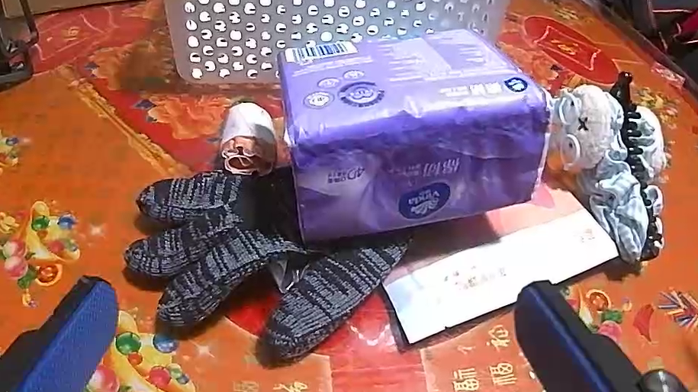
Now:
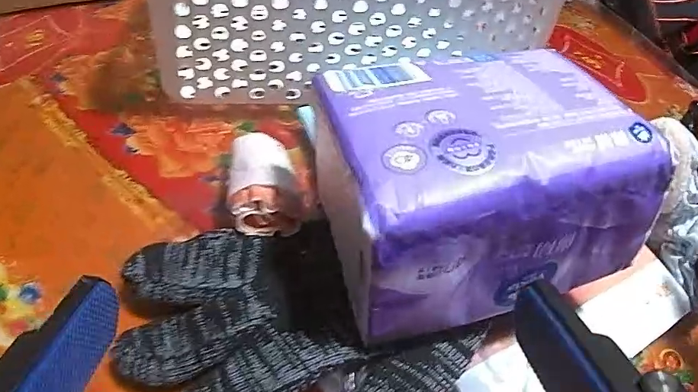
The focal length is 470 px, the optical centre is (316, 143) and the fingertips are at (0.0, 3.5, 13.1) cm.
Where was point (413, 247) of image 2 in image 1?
[320, 156]
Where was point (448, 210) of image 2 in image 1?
[343, 131]
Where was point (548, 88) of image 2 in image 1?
[447, 55]
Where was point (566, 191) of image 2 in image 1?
[439, 123]
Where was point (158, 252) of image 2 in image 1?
[165, 185]
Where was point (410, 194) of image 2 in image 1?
[317, 120]
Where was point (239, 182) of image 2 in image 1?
[228, 135]
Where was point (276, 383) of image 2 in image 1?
[236, 263]
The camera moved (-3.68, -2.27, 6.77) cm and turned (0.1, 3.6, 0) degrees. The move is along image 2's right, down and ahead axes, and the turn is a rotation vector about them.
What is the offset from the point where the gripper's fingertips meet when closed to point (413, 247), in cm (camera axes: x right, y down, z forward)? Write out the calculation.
In image 1: (320, 156)
Lens distortion: small
Corrected for the turn = (320, 156) rotated by (-0.1, -3.6, 0) degrees = (290, 157)
Parallax in x = 290 - 413 = -123 px
Pixels from centre = 290 - 316 = -26 px
Depth = (focal length × move right - pixels from centre × move ahead) / parallax = (470 × (-3.68) - (-26) × 6.77) / (-123) = (-1729.6 - (-176.02)) / (-123) = -1553.58 / (-123) = 12.6 cm
Right of the camera = (x - centre x) × depth / focal length = (413 - 316) × 12.6 / 470 = 2.6 cm
Down from the camera = (y - centre y) × depth / focal length = (247 - 143) × 12.6 / 470 = 2.8 cm
From the fingertips = (right, down, depth) - fingertips = (2.6, 2.8, 12.6) - (0.0, 3.5, 13.1) = (2.6, -0.7, -0.5) cm
Would closing now pinch that exact spot? maybe
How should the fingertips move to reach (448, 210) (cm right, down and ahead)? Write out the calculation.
In image 1: (343, 131)
Lens distortion: small
Corrected for the turn = (343, 131) rotated by (-0.1, -3.6, 0) degrees = (313, 132)
Parallax in x = 313 - 448 = -135 px
Pixels from centre = 313 - 316 = -3 px
Depth = (focal length × move right - pixels from centre × move ahead) / parallax = (470 × (-3.68) - (-3) × 6.77) / (-135) = (-1729.6 - (-20.31)) / (-135) = -1709.29 / (-135) = 12.7 cm
Right of the camera ≈ 3.7 cm
Down from the camera ≈ 1.9 cm
From the fingertips = (right, down, depth) - fingertips = (3.7, 1.9, 12.7) - (0.0, 3.5, 13.1) = (3.7, -1.6, -0.4) cm
Would closing now pinch that exact spot? maybe
